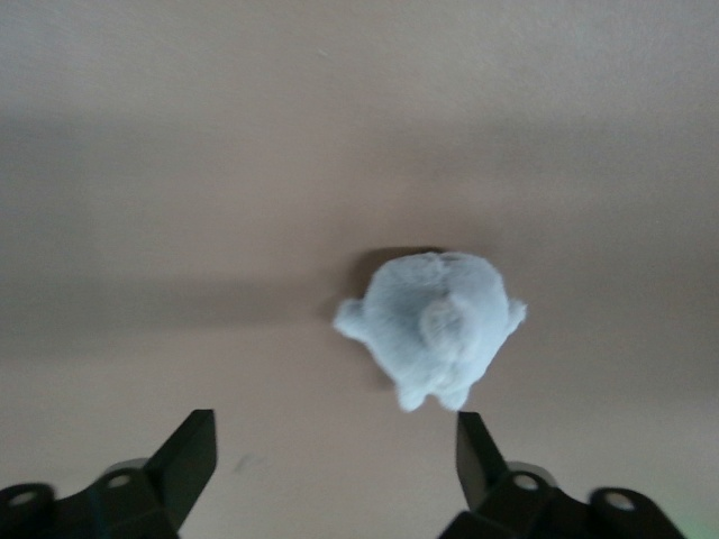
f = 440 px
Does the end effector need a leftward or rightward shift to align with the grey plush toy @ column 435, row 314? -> Right.
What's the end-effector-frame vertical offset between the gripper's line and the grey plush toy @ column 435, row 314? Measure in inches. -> Up by 1.3 inches.
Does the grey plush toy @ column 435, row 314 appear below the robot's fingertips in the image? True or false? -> False.
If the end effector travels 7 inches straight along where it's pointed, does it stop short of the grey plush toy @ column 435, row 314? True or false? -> False.
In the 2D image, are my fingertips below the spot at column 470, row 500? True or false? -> False.
